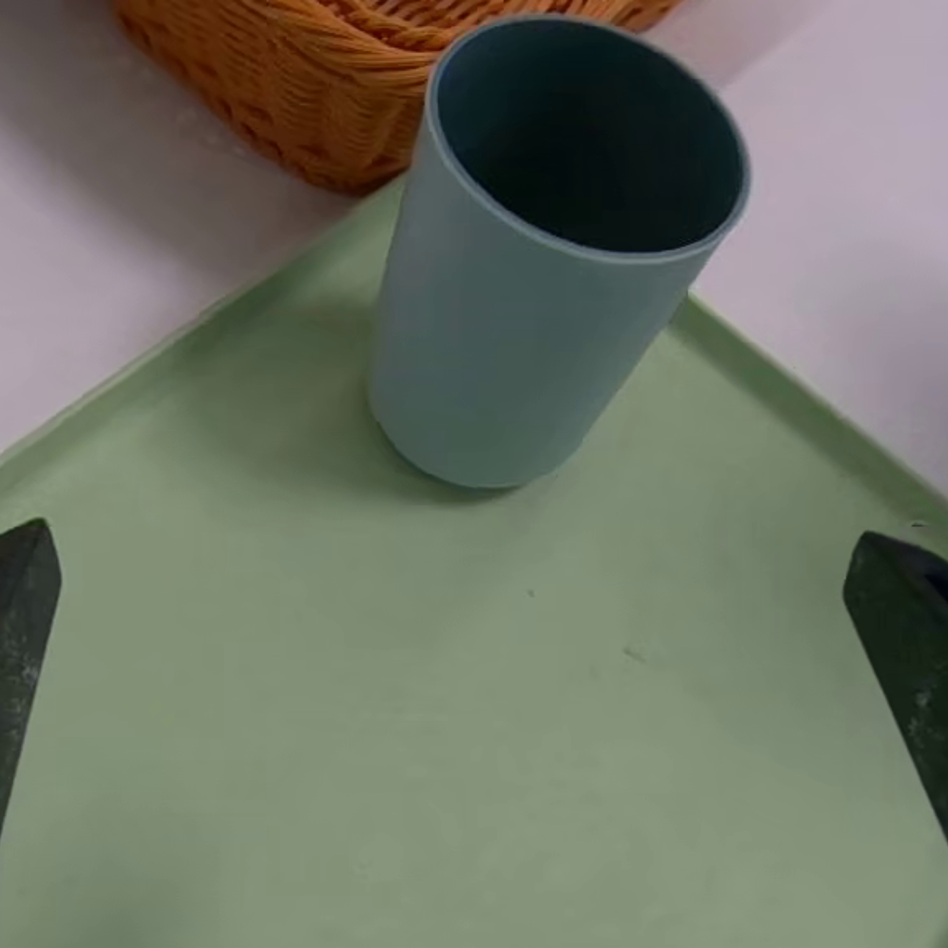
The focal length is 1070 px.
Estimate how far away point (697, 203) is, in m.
0.24
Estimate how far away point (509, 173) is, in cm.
27.5
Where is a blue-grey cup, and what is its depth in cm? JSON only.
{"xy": [573, 199], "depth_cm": 27.6}
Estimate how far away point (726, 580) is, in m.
0.31
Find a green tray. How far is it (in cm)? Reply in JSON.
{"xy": [478, 878], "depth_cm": 25.9}
